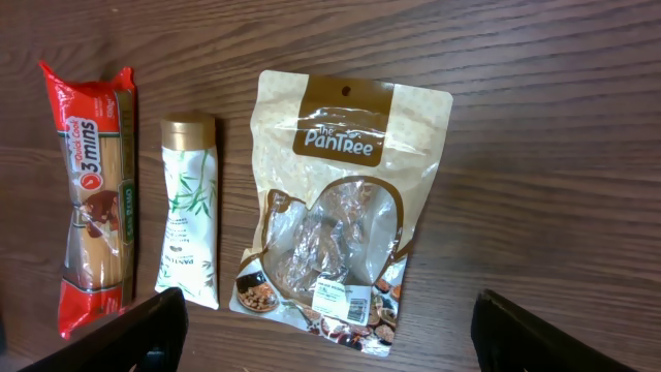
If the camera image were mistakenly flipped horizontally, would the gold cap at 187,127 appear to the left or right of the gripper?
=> right
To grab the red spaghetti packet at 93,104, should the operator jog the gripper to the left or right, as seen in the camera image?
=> left
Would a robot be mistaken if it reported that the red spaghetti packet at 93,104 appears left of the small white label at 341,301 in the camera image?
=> no
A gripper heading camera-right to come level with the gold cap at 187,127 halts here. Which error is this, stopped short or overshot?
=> overshot
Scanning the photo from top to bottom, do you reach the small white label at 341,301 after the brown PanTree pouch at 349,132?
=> yes
